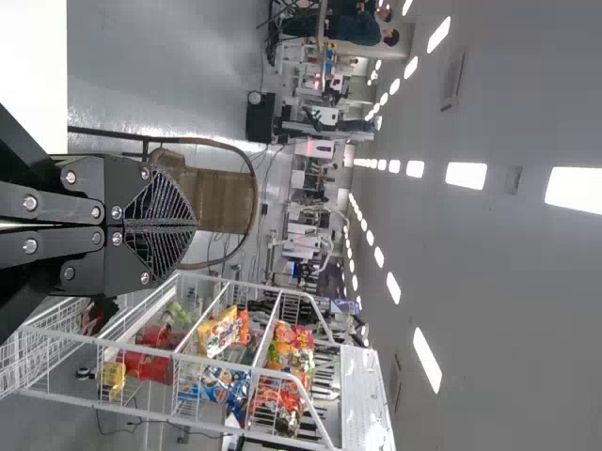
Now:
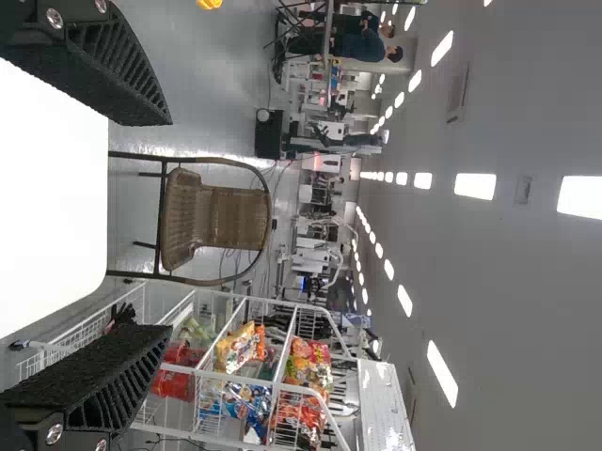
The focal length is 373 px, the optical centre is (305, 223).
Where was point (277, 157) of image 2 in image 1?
[269, 141]
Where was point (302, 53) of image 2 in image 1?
[296, 34]
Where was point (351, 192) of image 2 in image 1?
[344, 179]
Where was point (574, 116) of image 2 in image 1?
[566, 107]
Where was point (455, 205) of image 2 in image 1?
[446, 194]
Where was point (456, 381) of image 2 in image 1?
[441, 368]
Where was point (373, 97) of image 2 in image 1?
[369, 83]
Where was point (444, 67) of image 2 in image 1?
[440, 54]
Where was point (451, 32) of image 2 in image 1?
[448, 18]
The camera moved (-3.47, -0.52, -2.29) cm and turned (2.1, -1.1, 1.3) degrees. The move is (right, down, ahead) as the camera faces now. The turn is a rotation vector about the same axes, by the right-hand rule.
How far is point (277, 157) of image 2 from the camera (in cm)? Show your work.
Match in image 1: (269, 141)
Lens distortion: small
With the camera's turn undone = (269, 141) rotated by (-2.1, 1.1, -1.3) degrees = (275, 156)
Shift in x = 275 - 277 = -2 px, too small to triangulate
Depth ≈ 448.5 cm
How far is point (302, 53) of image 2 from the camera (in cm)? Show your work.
Match in image 1: (296, 34)
Lens distortion: small
With the camera's turn undone = (296, 34) rotated by (-2.1, 1.1, -1.3) degrees = (299, 51)
Shift in x = 299 - 302 = -3 px, too small to triangulate
Depth ≈ 552.9 cm
